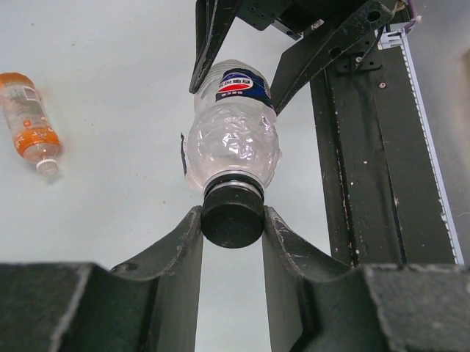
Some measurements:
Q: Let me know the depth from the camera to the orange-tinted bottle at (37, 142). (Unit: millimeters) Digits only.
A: 473
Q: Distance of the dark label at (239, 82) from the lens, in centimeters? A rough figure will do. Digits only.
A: 19
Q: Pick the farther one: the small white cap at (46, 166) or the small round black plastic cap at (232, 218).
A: small white cap
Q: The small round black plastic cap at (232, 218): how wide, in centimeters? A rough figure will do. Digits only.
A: 3
